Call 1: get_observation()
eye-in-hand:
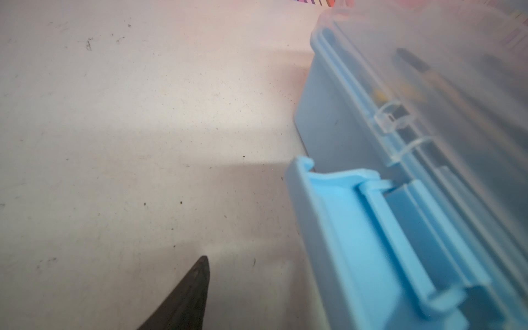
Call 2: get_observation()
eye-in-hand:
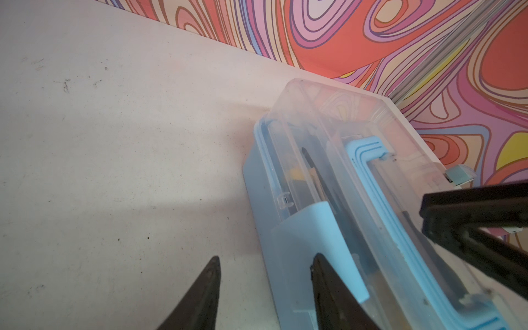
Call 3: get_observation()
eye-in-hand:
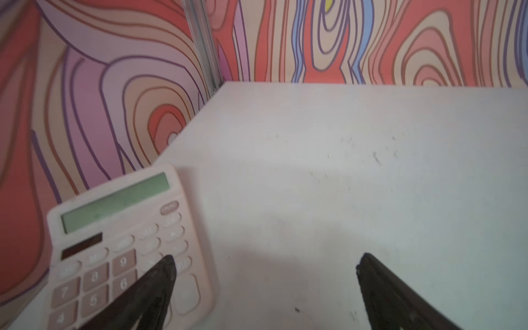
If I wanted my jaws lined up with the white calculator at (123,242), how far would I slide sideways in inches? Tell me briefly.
5.1 inches left, roughly.
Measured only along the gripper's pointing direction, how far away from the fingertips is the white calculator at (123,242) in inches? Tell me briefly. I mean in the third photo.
About 2.3 inches, forward only.
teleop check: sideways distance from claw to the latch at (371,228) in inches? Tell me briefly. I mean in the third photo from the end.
1.6 inches right or so.
